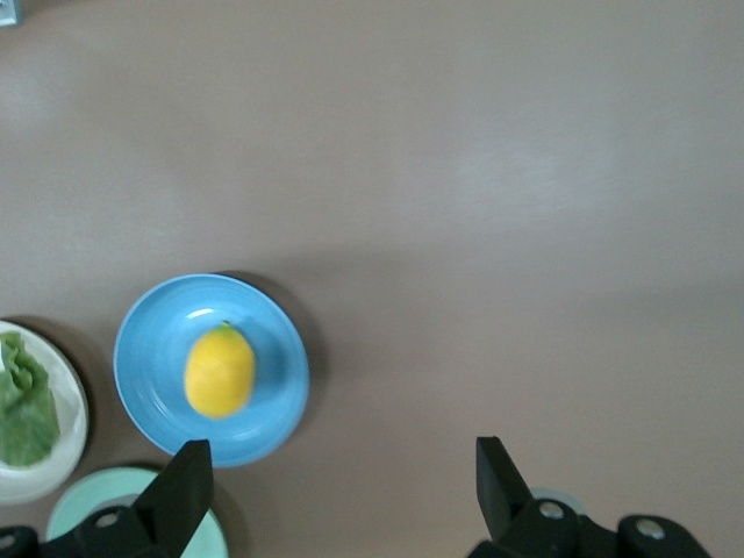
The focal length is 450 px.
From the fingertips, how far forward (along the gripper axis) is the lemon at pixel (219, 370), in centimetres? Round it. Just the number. 24
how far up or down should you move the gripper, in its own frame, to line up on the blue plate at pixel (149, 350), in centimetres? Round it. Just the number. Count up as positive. -5
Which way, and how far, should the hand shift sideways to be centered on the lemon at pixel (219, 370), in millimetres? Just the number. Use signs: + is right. -128
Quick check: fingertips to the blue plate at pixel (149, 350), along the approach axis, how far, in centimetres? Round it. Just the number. 29
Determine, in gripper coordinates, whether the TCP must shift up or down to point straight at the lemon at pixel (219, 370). down
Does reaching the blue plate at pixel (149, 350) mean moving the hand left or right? left
